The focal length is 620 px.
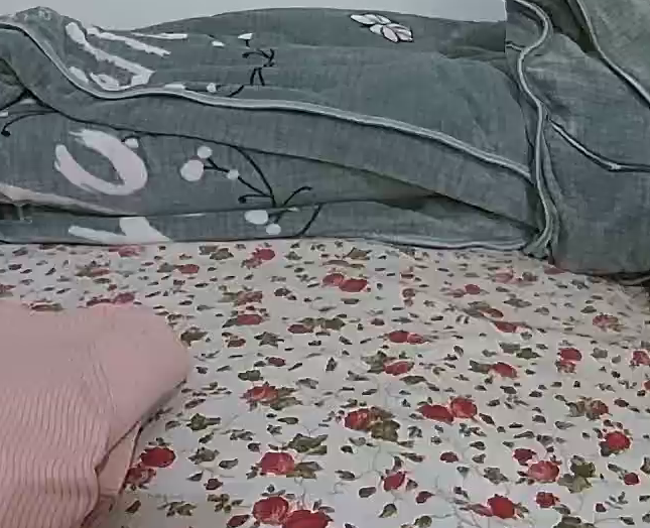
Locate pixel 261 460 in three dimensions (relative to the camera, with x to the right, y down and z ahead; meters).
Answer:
(-0.035, 0.112, 0.341)

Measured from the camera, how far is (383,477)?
1.091 feet

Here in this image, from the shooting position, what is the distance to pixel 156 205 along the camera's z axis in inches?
24.13

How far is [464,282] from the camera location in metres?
0.588

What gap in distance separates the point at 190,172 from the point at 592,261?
1.401 feet

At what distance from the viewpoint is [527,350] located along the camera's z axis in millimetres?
489

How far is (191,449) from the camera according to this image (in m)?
0.347

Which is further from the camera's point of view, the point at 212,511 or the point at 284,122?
the point at 284,122

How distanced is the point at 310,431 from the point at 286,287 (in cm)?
20.1

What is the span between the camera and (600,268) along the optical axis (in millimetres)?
636

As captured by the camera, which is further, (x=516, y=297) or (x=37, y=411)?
(x=516, y=297)

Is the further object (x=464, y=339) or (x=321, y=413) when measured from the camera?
(x=464, y=339)

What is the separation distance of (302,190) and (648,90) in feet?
1.303

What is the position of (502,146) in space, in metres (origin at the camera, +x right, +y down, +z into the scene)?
(0.187, -0.128, 0.631)

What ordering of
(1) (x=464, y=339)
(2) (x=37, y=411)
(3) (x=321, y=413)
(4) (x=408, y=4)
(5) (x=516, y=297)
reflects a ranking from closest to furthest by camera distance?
(2) (x=37, y=411)
(3) (x=321, y=413)
(1) (x=464, y=339)
(5) (x=516, y=297)
(4) (x=408, y=4)

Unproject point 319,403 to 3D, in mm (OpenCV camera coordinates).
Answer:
(-3, 91, 400)

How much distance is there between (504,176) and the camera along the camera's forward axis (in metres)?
0.635

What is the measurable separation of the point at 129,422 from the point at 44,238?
36.8 centimetres

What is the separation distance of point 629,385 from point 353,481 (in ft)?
0.872

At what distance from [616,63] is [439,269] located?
0.316m

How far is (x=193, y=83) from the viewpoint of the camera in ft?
2.086

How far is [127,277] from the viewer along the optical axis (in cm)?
55.9

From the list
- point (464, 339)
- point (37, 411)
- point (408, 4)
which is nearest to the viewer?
point (37, 411)
